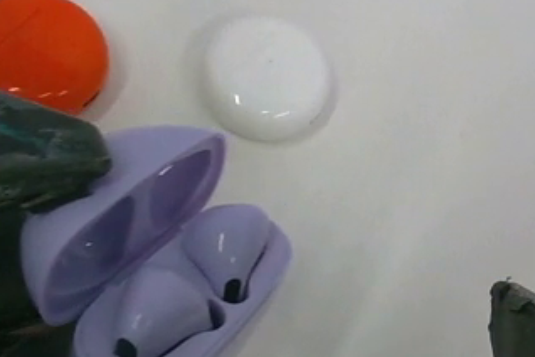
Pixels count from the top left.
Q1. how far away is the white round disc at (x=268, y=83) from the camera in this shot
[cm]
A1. Roughly 23.7 cm.

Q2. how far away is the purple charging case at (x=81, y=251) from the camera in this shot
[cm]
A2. Roughly 9.8 cm.

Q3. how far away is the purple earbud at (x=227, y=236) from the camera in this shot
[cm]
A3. Roughly 11.9 cm.

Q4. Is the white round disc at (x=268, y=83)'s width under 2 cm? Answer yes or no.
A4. No.

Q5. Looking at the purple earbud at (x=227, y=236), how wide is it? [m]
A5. Roughly 0.014 m.

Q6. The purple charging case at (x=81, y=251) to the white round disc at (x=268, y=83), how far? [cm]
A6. Roughly 15.0 cm.

